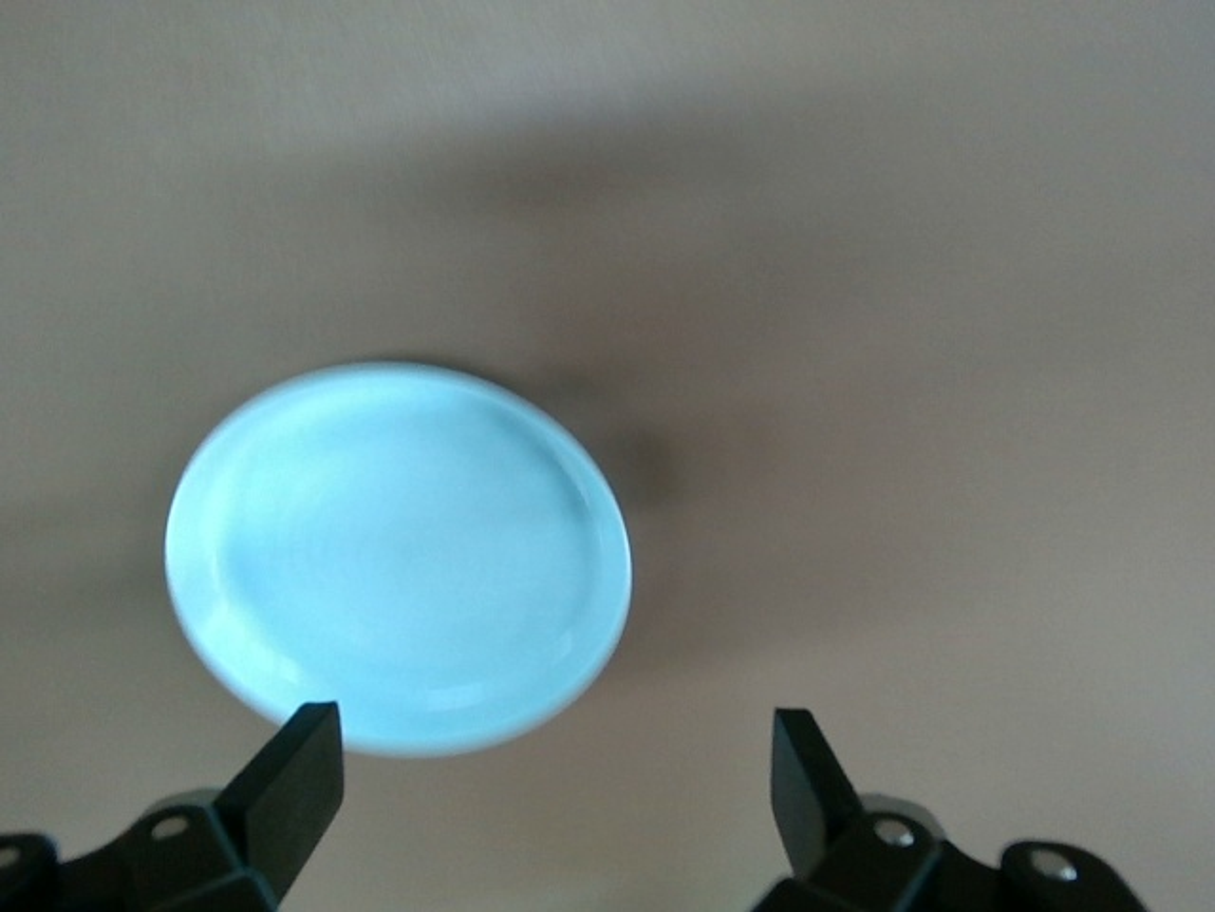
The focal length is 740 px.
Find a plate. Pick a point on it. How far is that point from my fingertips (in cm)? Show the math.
Where the fingertips would meet: pixel (563, 726), depth ≈ 16.4 cm
Plate: pixel (399, 546), depth ≈ 30.8 cm
Ahead = object depth - fingertip depth = 30.8 - 16.4 = 14.4 cm
Right of the fingertips ≈ -7.8 cm
Down from the fingertips ≈ -2.3 cm
Distance = sqrt(ahead^2 + right^2 + down^2) = sqrt(14.4^2 + (-7.8)^2 + (-2.3)^2) = 16.5 cm
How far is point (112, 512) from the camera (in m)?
0.29
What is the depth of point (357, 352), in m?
0.27
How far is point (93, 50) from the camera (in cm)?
22.6
